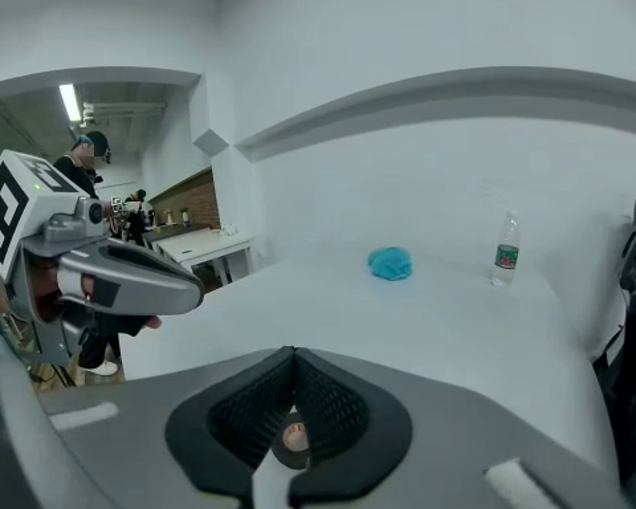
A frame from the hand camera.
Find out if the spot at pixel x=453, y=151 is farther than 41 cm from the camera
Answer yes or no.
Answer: Yes
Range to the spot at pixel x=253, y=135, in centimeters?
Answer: Around 122.6 cm
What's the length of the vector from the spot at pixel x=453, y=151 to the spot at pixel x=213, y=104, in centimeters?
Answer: Around 158.0 cm
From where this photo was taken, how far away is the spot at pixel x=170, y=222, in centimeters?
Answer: Around 338.1 cm
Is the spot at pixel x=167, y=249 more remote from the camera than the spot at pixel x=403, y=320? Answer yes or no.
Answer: Yes
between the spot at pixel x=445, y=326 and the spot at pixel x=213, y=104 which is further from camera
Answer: The spot at pixel x=213, y=104
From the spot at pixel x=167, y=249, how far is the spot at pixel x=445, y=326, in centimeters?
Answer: Around 164.6 cm
